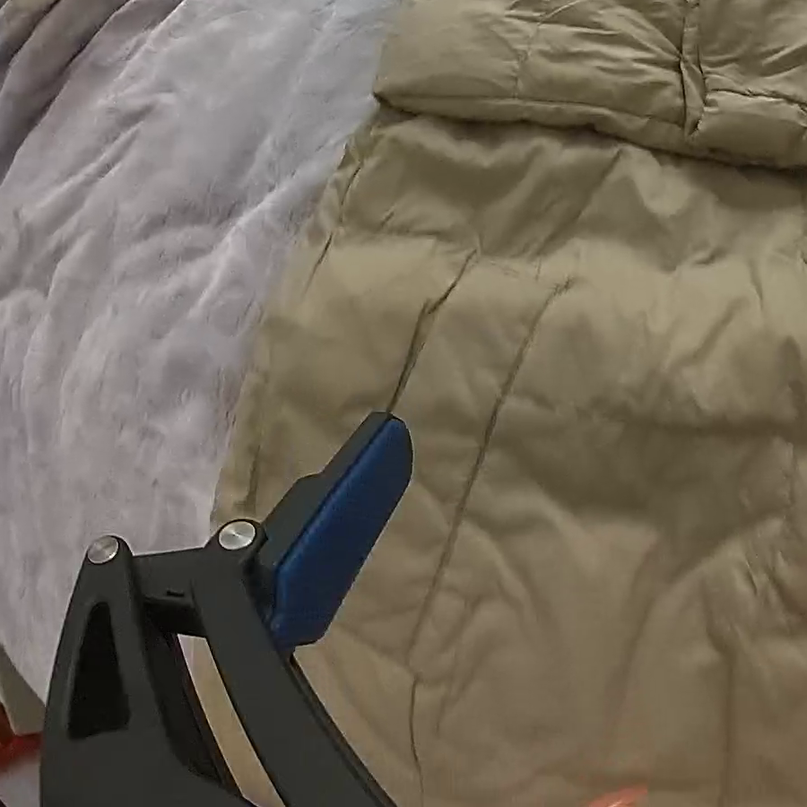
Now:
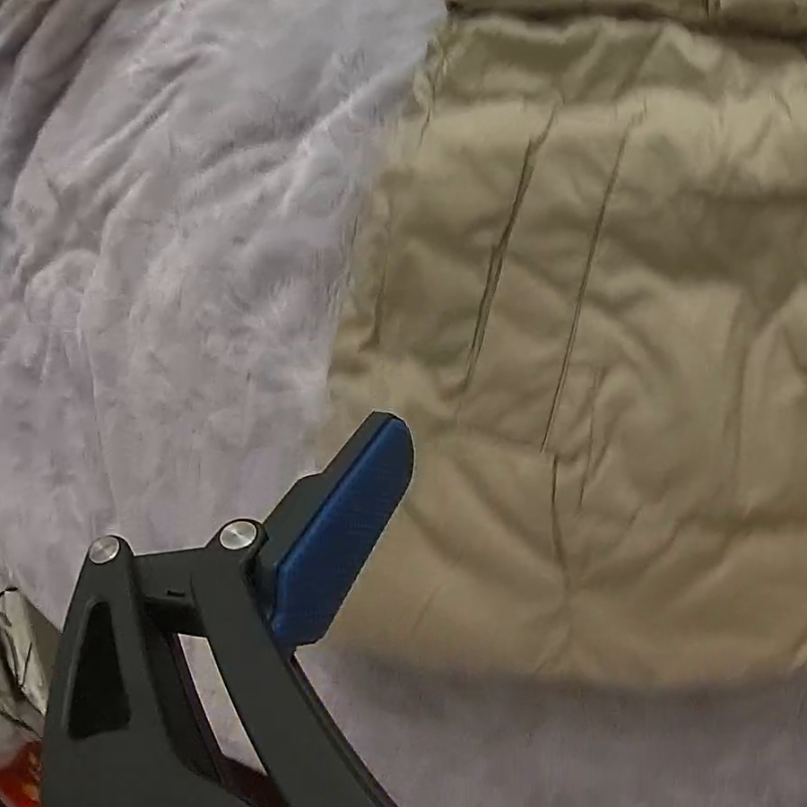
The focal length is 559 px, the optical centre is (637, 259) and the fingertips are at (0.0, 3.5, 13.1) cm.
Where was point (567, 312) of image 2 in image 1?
[443, 525]
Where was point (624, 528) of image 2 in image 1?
[481, 762]
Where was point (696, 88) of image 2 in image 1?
[650, 244]
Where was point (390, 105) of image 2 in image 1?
[305, 212]
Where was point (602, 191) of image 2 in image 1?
[498, 388]
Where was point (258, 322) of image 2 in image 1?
[166, 428]
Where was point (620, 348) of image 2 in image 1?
[498, 579]
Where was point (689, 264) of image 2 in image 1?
[597, 492]
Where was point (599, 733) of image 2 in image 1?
out of view
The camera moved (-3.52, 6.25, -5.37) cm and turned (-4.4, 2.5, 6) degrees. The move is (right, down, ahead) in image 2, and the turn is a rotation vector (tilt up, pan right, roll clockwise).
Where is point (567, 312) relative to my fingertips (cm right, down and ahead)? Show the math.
Match in image 1: (443, 525)
Lens distortion: too large to triangulate
Depth by eye ≈ 21.8 cm
Right of the camera = (x - centre x) × depth / focal length = (567 - 637) × 21.8 / 559 = -2.7 cm
Down from the camera = (y - centre y) × depth / focal length = (312 - 259) × 21.8 / 559 = 2.1 cm
From the fingertips = (right, down, depth) - fingertips = (-2.7, 2.1, 21.8) - (0.0, 3.5, 13.1) = (-2.7, -1.4, 8.7) cm
Between the fingers? no
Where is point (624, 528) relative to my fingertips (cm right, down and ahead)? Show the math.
Match in image 1: (481, 762)
Lens distortion: too large to triangulate
Depth by eye ≈ 18.7 cm
Right of the camera ≈ -0.5 cm
Down from the camera ≈ 9.8 cm
From the fingertips = (right, down, depth) - fingertips = (-0.5, 9.8, 18.7) - (0.0, 3.5, 13.1) = (-0.5, 6.3, 5.6) cm
Between the fingers? no
